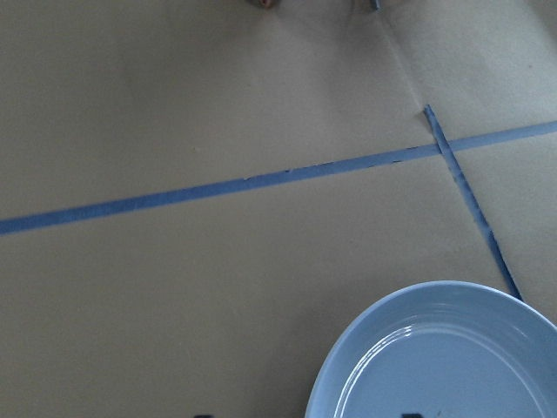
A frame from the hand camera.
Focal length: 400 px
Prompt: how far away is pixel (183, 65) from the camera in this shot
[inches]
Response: 11.8 inches.

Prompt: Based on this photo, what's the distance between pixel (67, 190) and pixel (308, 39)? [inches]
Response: 8.5 inches.

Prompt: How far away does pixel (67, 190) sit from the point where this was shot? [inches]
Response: 10.0 inches.

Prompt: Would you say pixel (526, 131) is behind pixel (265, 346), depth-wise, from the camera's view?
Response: Yes.

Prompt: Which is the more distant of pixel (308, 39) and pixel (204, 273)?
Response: Pixel (308, 39).

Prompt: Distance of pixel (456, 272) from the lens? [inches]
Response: 11.2 inches.

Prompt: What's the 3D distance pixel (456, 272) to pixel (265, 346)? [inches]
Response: 5.6 inches.

